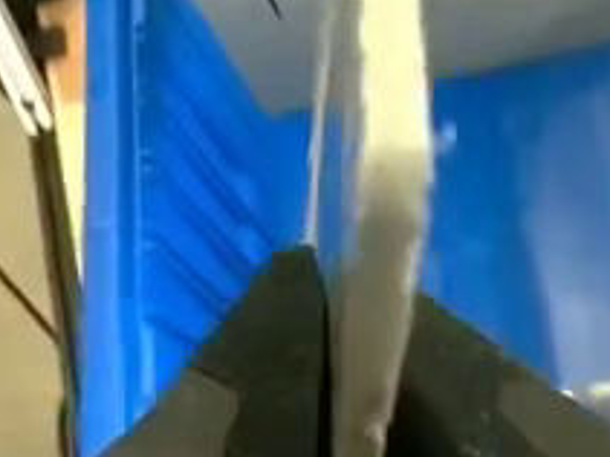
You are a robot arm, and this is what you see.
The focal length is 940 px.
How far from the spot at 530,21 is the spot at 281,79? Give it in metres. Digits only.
0.132
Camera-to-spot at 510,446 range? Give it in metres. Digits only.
0.065
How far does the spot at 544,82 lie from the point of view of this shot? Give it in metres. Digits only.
0.494
